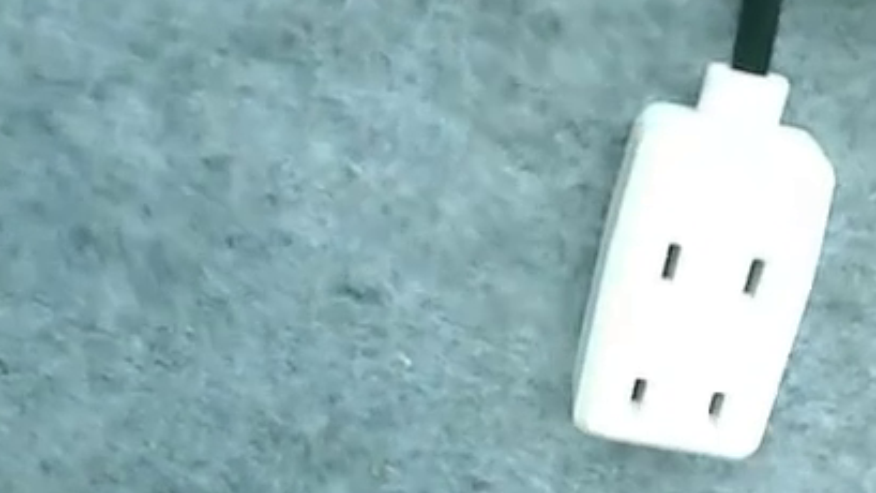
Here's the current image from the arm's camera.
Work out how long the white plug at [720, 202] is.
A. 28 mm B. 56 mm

B

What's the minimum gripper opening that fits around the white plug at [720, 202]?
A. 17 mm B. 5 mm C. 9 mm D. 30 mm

D

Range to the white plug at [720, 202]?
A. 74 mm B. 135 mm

B

